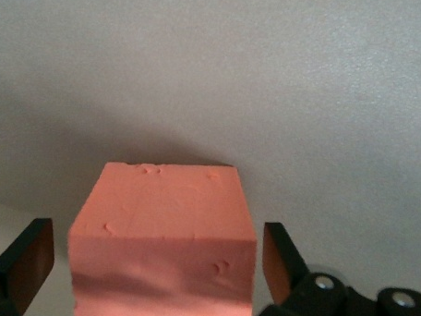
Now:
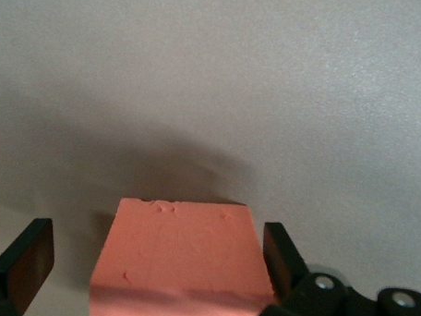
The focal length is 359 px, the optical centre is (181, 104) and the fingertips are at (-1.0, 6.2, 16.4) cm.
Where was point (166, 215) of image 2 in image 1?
[151, 176]
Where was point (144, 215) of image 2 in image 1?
[129, 176]
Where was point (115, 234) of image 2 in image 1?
[98, 192]
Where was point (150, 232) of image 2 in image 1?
[134, 190]
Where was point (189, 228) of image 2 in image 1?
[174, 186]
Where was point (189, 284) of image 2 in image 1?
[171, 233]
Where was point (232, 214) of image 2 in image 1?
[218, 174]
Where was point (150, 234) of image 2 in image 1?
[134, 191]
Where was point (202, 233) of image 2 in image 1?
[187, 190]
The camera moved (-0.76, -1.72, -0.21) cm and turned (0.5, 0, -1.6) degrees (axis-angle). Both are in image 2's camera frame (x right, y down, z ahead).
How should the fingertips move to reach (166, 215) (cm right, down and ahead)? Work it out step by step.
Match in image 1: (151, 176)
Lens distortion: small
Without the rotation = (151, 176) rotated by (-0.5, 0, 1.6) degrees = (149, 178)
Disparity in y = 178 − 215 = -37 px
Pixels from centre = 178 − 104 = 74 px
Depth = (focal length × move down − pixels from centre × move ahead) ÷ disparity = (359 × (-1.72) − 74 × (-0.21)) ÷ (-37) = (-617.48 − (-15.54)) ÷ (-37) = -601.94 ÷ (-37) = 16.3 cm
Right of the camera = (x − centre x) × depth ÷ focal length = (166 − 181) × 16.3 ÷ 359 = -0.7 cm
Down from the camera = (y − centre y) × depth ÷ focal length = (215 − 104) × 16.3 ÷ 359 = 5.0 cm
From the fingertips = (right, down, depth) − fingertips = (-0.7, 5.0, 16.3) − (-1.0, 6.2, 16.4) = (0.3, -1.2, -0.1) cm
Between the fingers? maybe
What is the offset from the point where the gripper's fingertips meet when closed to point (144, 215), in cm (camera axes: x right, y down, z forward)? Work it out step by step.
Match in image 1: (129, 176)
Lens distortion: small
Without the rotation = (129, 176) rotated by (-0.5, 0, 1.6) degrees = (127, 178)
Disparity in y = 178 − 215 = -37 px
Pixels from centre = 178 − 104 = 74 px
Depth = (focal length × move down − pixels from centre × move ahead) ÷ disparity = (359 × (-1.72) − 74 × (-0.21)) ÷ (-37) = (-617.48 − (-15.54)) ÷ (-37) = -601.94 ÷ (-37) = 16.3 cm
Right of the camera = (x − centre x) × depth ÷ focal length = (144 − 181) × 16.3 ÷ 359 = -1.7 cm
Down from the camera = (y − centre y) × depth ÷ focal length = (215 − 104) × 16.3 ÷ 359 = 5.0 cm
From the fingertips = (right, down, depth) − fingertips = (-1.7, 5.0, 16.3) − (-1.0, 6.2, 16.4) = (-0.7, -1.2, -0.1) cm
Between the fingers? maybe
